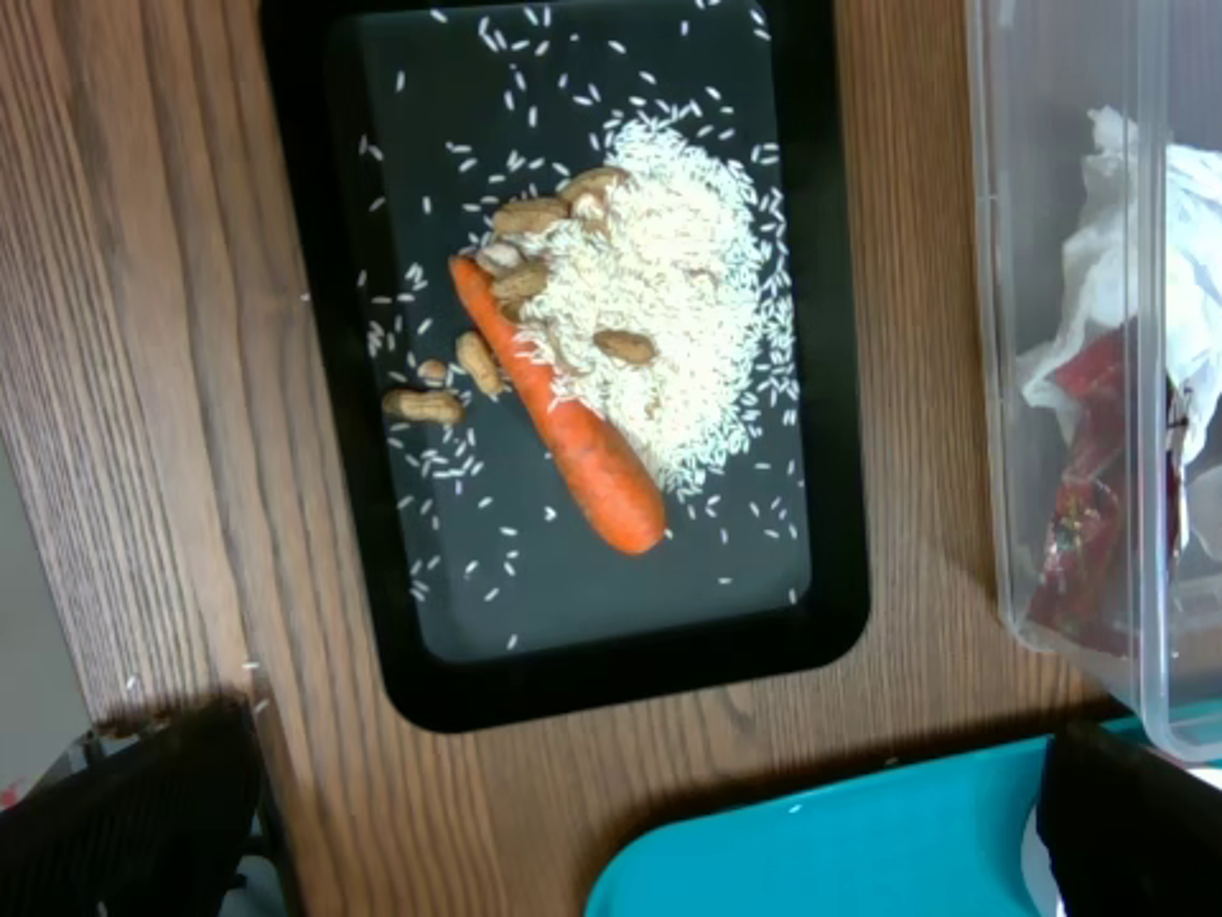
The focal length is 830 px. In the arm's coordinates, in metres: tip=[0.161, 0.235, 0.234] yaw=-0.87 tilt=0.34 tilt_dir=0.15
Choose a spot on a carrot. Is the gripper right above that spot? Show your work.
Carrot: pixel (612, 487)
Going straight down, the gripper lands at: (540, 449)
Error right in the image ~ 0.026 m
Error up in the image ~ -0.011 m
Image right, in the arm's axes = (cos(yaw), sin(yaw)) = (cos(-0.87), sin(-0.87)) = (0.645, -0.764)
Image up, in the arm's axes = (-sin(yaw), cos(yaw)) = (0.764, 0.645)
Move = error right * image right + error up * image up = 0.026 * (0.645, -0.764) + (-0.011) * (0.764, 0.645) = (0.008, -0.027) m
Target = tip + move = (0.161, 0.235) + (0.008, -0.027) = (0.169, 0.208) m
Distance to move = sqrt(0.008**2 + (-0.027)**2) = 0.028 m
Lined up (within 0.02 m)? 0.028 >= 0.02, so no
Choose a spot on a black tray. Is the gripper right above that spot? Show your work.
Black tray: pixel (737, 607)
Going straight down, the gripper lands at: (540, 449)
Error right in the image ~ 0.083 m
Error up in the image ~ -0.070 m
Image right, in the arm's axes = (cos(yaw), sin(yaw)) = (cos(-0.87), sin(-0.87)) = (0.645, -0.764)
Image up, in the arm's axes = (-sin(yaw), cos(yaw)) = (0.764, 0.645)
Move = error right * image right + error up * image up = 0.083 * (0.645, -0.764) + (-0.070) * (0.764, 0.645) = (0.000, -0.109) m
Target = tip + move = (0.161, 0.235) + (0.000, -0.109) = (0.161, 0.126) m
Distance to move = sqrt(0.000**2 + (-0.109)**2) = 0.109 m
Lined up (within 0.02 m)? 0.109 >= 0.02, so no
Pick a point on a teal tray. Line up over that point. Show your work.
Teal tray: pixel (894, 841)
Going straight down, the gripper lands at: (540, 449)
Error right in the image ~ 0.164 m
Error up in the image ~ -0.192 m
Image right, in the arm's axes = (cos(yaw), sin(yaw)) = (cos(-0.87), sin(-0.87)) = (0.645, -0.764)
Image up, in the arm's axes = (-sin(yaw), cos(yaw)) = (0.764, 0.645)
Move = error right * image right + error up * image up = 0.164 * (0.645, -0.764) + (-0.192) * (0.764, 0.645) = (-0.041, -0.249) m
Target = tip + move = (0.161, 0.235) + (-0.041, -0.249) = (0.120, -0.014) m
Distance to move = sqrt((-0.041)**2 + (-0.249)**2) = 0.252 m
Lined up already (within 0.02 m)? 0.252 >= 0.02, so no
